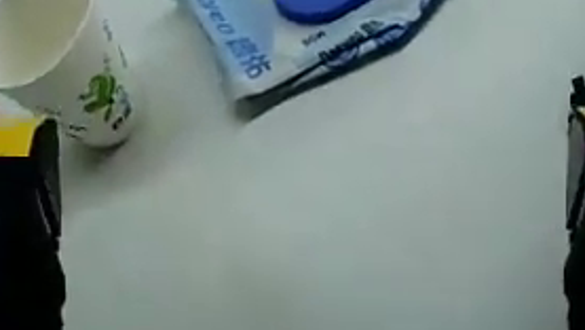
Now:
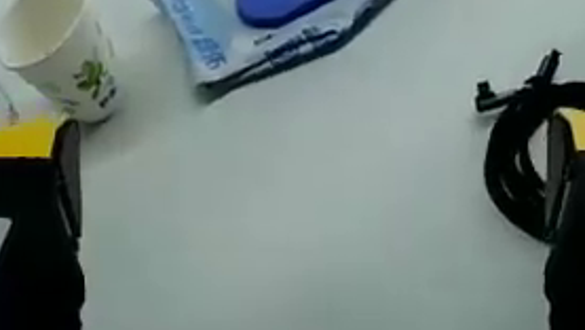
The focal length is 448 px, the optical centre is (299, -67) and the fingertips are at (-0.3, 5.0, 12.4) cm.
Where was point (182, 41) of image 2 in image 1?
[213, 44]
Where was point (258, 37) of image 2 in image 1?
[307, 35]
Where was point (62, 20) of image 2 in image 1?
[64, 24]
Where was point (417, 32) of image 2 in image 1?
[489, 24]
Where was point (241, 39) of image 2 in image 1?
[286, 38]
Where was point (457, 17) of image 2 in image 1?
[529, 5]
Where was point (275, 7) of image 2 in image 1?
out of view
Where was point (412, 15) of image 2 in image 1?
[477, 4]
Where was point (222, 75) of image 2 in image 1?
[268, 84]
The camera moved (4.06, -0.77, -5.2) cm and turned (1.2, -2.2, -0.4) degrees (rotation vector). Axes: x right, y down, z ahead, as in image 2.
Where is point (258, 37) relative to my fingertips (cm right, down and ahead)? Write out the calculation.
In image 1: (307, 35)
Lens distortion: small
Corrected for the turn = (307, 35) rotated by (-1.2, 2.2, 0.4) degrees = (324, 45)
Parallax in x = 324 - 258 = 66 px
Pixels from centre = 324 - 299 = 25 px
Depth = (focal length * move right - pixels from centre * move ahead) / parallax = (448 * 4.06 - 25 * (-5.2)) / 66 = (1818.88 - (-130)) / 66 = 1948.88 / 66 = 29.5 cm
Right of the camera: about -2.7 cm
Down from the camera: about 7.0 cm
From the fingertips = (right, down, depth) - fingertips = (-2.7, 7.0, 29.5) - (-0.3, 5.0, 12.4) = (-2.4, 2.0, 17.1) cm
If I closed now, would that point be between the fingertips? no
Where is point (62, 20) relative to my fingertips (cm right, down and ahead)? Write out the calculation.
In image 1: (64, 24)
Lens distortion: too large to triangulate
Estimated depth: about 26.3 cm
Right of the camera: about -15.7 cm
Down from the camera: about 5.8 cm
From the fingertips = (right, down, depth) - fingertips = (-15.7, 5.8, 26.3) - (-0.3, 5.0, 12.4) = (-15.4, 0.8, 13.9) cm
If I closed now, would that point be between the fingertips? no
